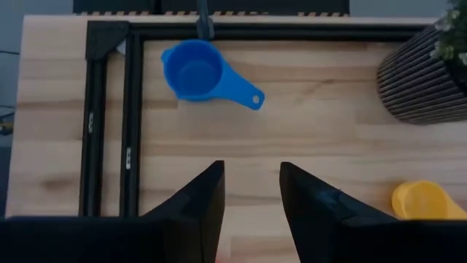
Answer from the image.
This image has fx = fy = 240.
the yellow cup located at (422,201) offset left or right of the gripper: Right 25.7cm.
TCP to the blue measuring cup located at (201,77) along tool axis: 26.6cm.
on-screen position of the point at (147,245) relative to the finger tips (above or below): Below.
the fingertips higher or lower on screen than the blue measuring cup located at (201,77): Lower.
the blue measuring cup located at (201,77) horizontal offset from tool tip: Left 6.1cm.
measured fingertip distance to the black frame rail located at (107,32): 34.6cm.
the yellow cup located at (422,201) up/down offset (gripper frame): Down 15.0cm.
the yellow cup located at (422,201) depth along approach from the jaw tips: 18.5cm.
